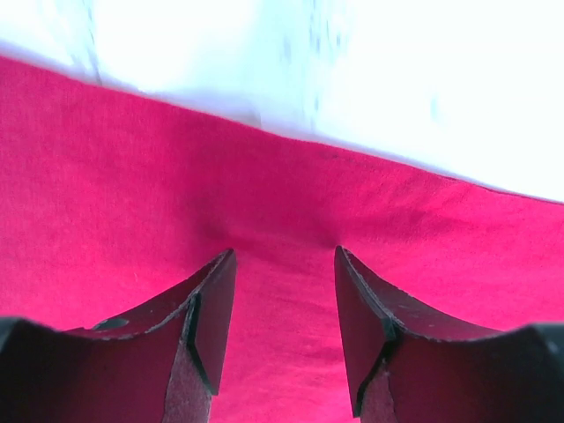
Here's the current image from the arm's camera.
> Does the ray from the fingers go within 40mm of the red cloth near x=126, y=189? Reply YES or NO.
NO
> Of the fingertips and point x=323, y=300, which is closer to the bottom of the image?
point x=323, y=300
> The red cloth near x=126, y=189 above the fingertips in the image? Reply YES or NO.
YES
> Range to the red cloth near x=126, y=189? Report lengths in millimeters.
roughly 131mm
